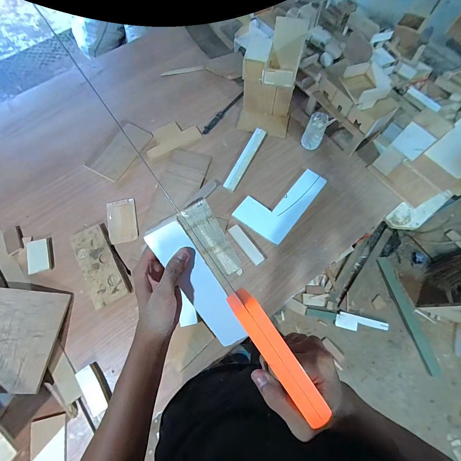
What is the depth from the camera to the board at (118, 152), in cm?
86.3
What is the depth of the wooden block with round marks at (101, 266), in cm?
72.5
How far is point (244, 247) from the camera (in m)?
0.748
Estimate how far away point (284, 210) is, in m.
0.791
